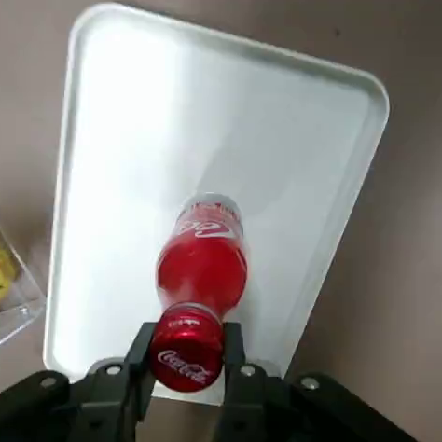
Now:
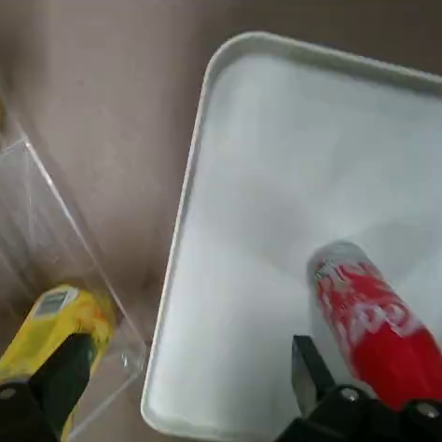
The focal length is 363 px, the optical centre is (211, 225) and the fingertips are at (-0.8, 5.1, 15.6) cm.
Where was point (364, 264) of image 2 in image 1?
[221, 204]
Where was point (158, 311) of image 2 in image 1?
[52, 251]
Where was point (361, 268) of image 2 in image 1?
[215, 206]
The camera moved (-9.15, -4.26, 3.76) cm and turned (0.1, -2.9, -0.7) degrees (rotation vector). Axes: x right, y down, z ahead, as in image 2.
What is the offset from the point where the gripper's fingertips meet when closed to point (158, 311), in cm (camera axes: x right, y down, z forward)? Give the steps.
Match in image 1: (52, 251)
Lens distortion: small
Without the rotation = (52, 251) rotated by (-0.1, 2.9, 0.7) degrees = (73, 249)
Parallax in x = 73 - 158 = -85 px
Pixels from centre = 73 - 211 = -138 px
Depth = (focal length * move right - pixels from centre * move ahead) / parallax = (363 * (-9.15) - (-138) * 3.76) / (-85) = (-3321.45 - (-518.88)) / (-85) = -2802.57 / (-85) = 33.0 cm
Right of the camera = (x - centre x) * depth / focal length = (158 - 211) * 33.0 / 363 = -4.8 cm
Down from the camera = (y - centre y) * depth / focal length = (311 - 225) * 33.0 / 363 = 7.8 cm
From the fingertips = (right, down, depth) - fingertips = (-4.8, 7.8, 33.0) - (-0.8, 5.1, 15.6) = (-4.0, 2.7, 17.4) cm
Between the fingers? no
